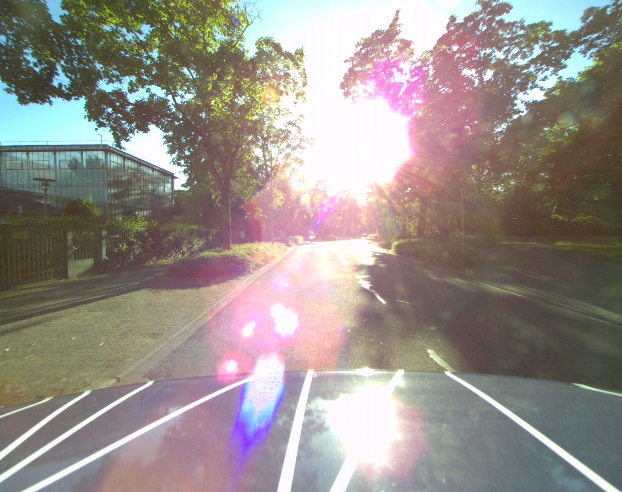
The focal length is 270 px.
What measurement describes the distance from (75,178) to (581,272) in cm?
4378

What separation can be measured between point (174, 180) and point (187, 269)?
1666 inches

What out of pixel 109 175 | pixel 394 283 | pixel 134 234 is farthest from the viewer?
pixel 109 175

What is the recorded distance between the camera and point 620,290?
21.1 ft

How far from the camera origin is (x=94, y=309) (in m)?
5.76

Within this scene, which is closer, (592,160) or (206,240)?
(592,160)

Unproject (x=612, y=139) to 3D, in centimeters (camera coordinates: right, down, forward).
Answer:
(1521, -538, 1326)

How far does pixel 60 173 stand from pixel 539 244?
47.1m

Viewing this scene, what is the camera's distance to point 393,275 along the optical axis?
9.51 m

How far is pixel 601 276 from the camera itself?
26.4 ft

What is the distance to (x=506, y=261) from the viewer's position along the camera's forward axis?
12.1 m

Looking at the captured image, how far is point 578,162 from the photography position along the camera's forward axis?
1339 centimetres

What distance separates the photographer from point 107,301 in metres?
6.53

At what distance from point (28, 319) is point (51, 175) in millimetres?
36646

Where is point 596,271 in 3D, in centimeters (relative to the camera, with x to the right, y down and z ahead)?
(948, 82, 886)

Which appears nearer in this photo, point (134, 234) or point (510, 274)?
point (510, 274)

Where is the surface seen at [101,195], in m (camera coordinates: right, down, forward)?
(-26.79, -6.50, 33.81)

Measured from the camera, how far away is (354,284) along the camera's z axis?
8.07 m

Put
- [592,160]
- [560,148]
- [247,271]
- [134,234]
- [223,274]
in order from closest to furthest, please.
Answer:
[223,274]
[247,271]
[134,234]
[592,160]
[560,148]

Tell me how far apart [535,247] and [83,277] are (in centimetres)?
2359

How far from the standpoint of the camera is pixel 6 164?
99.8ft

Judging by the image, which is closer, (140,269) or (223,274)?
(223,274)

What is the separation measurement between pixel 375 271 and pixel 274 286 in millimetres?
4218
